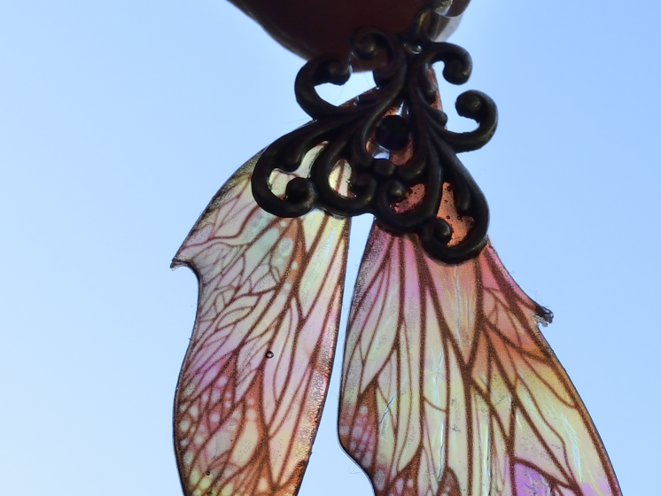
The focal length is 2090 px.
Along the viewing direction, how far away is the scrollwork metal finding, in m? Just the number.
0.119
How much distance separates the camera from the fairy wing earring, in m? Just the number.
0.125
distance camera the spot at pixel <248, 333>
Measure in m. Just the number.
0.128
